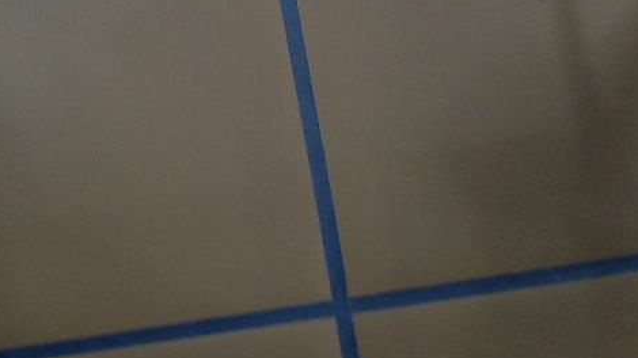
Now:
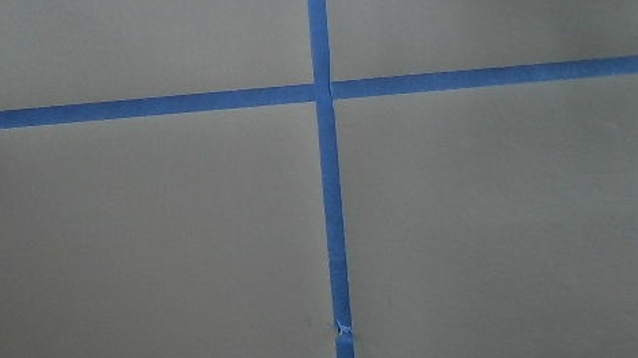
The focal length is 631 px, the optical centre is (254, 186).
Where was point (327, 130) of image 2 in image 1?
[349, 344]
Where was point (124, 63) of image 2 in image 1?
[154, 291]
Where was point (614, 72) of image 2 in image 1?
[629, 271]
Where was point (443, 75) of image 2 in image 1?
[456, 284]
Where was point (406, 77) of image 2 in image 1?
[421, 289]
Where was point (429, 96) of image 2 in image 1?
[445, 306]
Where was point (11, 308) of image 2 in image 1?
out of view
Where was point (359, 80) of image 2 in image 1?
[375, 294]
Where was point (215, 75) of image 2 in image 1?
[238, 297]
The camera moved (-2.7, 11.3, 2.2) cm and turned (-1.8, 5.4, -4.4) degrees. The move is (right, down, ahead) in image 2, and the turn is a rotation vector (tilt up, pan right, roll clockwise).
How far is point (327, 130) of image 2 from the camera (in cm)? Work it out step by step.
Match in image 1: (349, 344)
Lens distortion: small
Without the rotation = (349, 344) rotated by (1.8, -5.4, 4.4) degrees = (277, 326)
Parallax in y = 326 − 130 = 196 px
Pixels from centre = 326 − 186 = 140 px
Depth = (focal length × move down − pixels from centre × move ahead) / parallax = (631 × 11.3 − 140 × 2.2) / 196 = (7130.3 − 308) / 196 = 6822.3 / 196 = 34.8 cm
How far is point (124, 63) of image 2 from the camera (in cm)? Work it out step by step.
Match in image 1: (154, 291)
Lens distortion: small
Without the rotation = (154, 291) rotated by (1.8, -5.4, 4.4) degrees = (85, 262)
Parallax in y = 262 − 63 = 199 px
Pixels from centre = 262 − 186 = 76 px
Depth = (focal length × move down − pixels from centre × move ahead) / parallax = (631 × 11.3 − 76 × 2.2) / 199 = (7130.3 − 167.2) / 199 = 6963.1 / 199 = 35.0 cm
